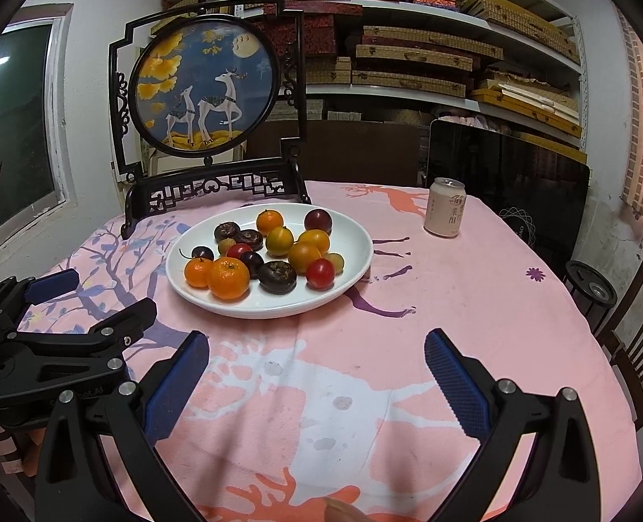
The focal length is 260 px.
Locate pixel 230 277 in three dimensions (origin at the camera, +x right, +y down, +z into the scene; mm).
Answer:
(-91, 16, 250)

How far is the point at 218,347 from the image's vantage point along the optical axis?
0.717ft

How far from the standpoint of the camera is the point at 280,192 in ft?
1.788

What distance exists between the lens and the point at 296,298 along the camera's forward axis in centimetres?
27.1

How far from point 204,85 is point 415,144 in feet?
3.105

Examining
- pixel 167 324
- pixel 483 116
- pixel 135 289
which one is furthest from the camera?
pixel 483 116

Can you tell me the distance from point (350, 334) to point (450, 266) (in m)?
0.188

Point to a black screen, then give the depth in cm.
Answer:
[509, 181], 93.5 cm

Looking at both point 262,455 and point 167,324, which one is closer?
point 262,455

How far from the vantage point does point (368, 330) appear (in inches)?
9.47

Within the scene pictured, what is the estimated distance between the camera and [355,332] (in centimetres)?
23.9

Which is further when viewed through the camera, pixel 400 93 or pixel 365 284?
pixel 400 93

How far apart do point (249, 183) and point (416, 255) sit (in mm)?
367

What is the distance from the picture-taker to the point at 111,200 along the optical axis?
1.064 meters

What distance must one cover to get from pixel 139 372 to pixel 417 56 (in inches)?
52.24

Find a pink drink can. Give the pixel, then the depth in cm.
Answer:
[445,207], 38.1 cm

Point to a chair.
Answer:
(621,354)

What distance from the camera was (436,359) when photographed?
0.098 metres

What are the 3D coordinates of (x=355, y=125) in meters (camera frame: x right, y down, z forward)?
(0.157, -0.614, 1.066)

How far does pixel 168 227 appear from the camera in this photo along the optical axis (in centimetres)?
42.7

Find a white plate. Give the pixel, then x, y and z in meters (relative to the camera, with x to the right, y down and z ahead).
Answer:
(280,310), at (-0.035, 0.042, 0.218)
